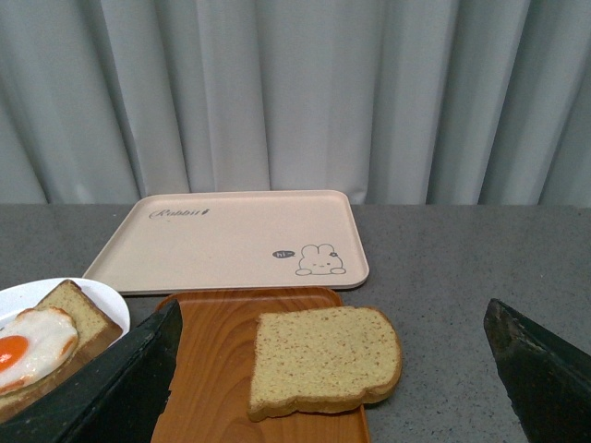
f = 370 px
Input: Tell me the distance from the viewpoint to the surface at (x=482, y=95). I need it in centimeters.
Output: 57.9 cm
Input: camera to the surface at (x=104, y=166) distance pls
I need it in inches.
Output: 25.7 in
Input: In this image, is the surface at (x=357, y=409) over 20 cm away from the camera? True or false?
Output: true
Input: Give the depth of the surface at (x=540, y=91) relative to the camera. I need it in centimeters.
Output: 57.7 cm
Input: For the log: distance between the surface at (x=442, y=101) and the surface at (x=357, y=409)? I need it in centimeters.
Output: 50.0 cm
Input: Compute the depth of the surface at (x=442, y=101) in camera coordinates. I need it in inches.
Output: 23.9 in
